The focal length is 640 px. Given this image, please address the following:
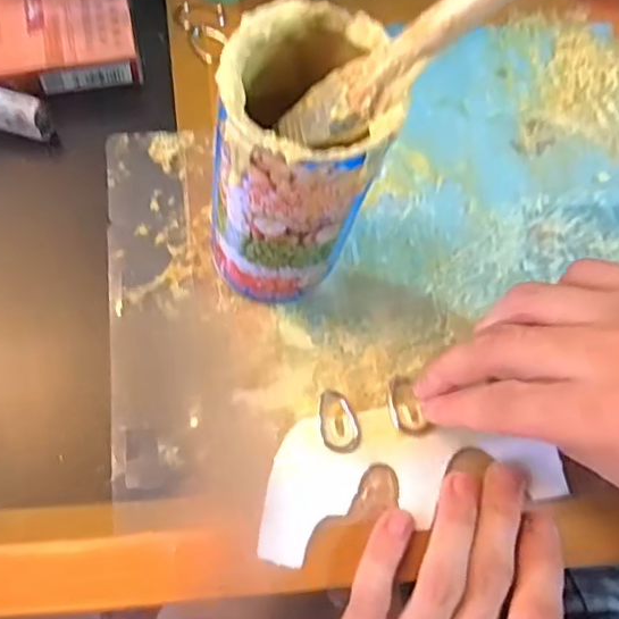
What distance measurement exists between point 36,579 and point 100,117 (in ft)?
0.817

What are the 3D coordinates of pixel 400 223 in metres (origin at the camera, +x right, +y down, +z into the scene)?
(0.046, -0.045, 0.358)

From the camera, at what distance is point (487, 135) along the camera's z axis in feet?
1.277

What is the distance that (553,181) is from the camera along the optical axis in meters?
0.382

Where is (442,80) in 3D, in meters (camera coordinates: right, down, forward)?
(0.073, -0.131, 0.399)

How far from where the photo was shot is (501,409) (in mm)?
262

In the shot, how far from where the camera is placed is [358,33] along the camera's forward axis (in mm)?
245

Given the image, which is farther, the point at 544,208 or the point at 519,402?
the point at 544,208

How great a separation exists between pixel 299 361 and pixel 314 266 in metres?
0.051

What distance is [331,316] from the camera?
33.2cm

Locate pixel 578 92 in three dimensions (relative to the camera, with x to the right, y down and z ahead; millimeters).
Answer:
(150, -123, 409)

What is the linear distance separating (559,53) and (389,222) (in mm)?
158

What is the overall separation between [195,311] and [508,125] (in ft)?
0.688

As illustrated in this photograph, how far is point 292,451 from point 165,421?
0.200ft

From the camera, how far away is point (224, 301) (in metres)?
0.324

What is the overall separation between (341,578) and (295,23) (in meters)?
0.229

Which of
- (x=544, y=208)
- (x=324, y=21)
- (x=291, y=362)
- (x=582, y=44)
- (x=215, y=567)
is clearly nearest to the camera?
(x=324, y=21)

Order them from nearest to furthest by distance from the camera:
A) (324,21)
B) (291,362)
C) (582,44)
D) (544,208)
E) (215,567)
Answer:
(324,21) < (215,567) < (291,362) < (544,208) < (582,44)

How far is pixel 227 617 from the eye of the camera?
432 mm

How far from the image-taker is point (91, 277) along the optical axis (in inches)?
12.75

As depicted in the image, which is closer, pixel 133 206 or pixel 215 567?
pixel 215 567

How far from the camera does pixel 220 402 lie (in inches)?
11.91
